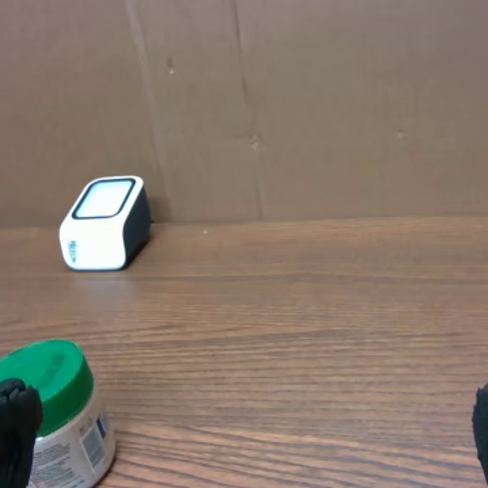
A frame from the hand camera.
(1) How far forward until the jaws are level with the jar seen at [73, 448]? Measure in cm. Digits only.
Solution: 11.5
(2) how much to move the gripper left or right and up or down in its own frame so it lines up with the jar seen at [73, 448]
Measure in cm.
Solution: left 11.6 and down 15.1
